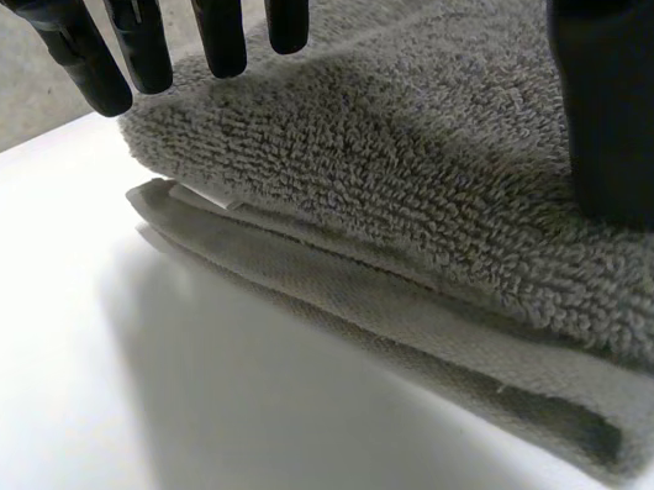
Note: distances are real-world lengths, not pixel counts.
how far the spot at (66, 148) from the spot at (6, 120)
Answer:
~0.128 m
How far away does the spot at (247, 1) sit from the point where this was shot?
Answer:
~0.603 m
Range to the spot at (82, 143)?
Answer:
~0.436 m
Can you tell how far the spot at (6, 120) is from the camera?
Answer:
~0.499 m
Give the 3D distance separating the spot at (82, 143) and the spot at (247, 1).
Answer:
~0.299 m
What depth does the camera see the spot at (66, 148) at?
Answer:
~0.435 m
